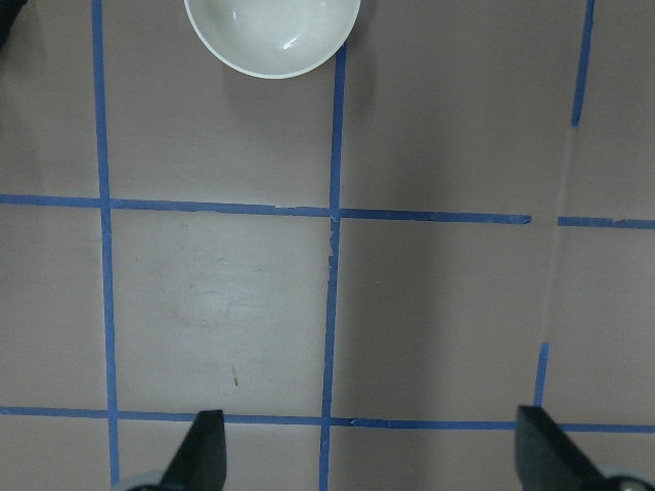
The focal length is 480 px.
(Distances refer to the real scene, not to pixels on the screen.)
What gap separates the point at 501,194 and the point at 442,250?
0.085 metres

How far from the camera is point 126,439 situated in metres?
0.565

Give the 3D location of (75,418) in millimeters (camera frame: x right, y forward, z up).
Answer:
(-306, 560, -206)

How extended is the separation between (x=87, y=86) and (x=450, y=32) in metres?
0.363

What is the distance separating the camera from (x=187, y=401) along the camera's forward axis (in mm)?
555

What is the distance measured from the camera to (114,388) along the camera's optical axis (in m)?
0.551

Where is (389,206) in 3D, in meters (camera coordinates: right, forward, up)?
(0.057, 0.507, 0.040)

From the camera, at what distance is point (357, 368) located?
0.549 m

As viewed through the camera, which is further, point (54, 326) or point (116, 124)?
point (54, 326)

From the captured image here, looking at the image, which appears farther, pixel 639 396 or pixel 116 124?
pixel 639 396

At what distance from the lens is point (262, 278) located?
1.717 ft

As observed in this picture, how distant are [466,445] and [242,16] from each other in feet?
1.759

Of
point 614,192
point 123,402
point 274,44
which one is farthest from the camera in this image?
point 123,402

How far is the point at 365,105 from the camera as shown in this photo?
48.4cm

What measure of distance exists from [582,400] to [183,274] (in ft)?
1.584

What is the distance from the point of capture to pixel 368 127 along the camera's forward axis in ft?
1.604

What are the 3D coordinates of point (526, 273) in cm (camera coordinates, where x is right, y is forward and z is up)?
(21.0, 52.7, -3.3)

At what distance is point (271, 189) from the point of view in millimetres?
502

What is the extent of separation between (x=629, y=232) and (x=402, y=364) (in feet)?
0.942

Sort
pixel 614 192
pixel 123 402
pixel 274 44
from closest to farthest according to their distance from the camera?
1. pixel 274 44
2. pixel 614 192
3. pixel 123 402

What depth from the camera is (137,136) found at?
19.17 inches

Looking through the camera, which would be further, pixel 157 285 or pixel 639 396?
pixel 639 396

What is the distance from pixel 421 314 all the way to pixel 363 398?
12.1 cm
